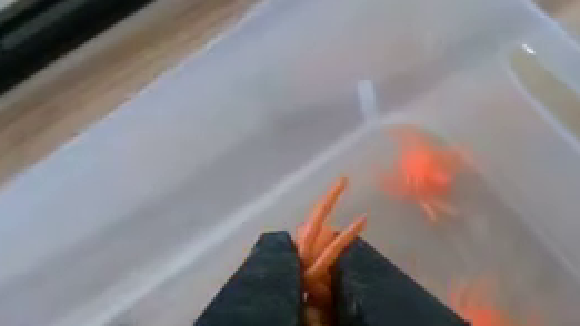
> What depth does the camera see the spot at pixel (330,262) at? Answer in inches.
3.7 inches
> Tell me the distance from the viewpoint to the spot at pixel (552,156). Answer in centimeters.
23.6 centimeters
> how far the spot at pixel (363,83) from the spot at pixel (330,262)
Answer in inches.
6.7 inches
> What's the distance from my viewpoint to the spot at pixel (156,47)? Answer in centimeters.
27.9 centimeters
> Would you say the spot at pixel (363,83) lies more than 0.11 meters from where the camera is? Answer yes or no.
yes
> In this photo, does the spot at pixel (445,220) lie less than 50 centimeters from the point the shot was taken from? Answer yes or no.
yes
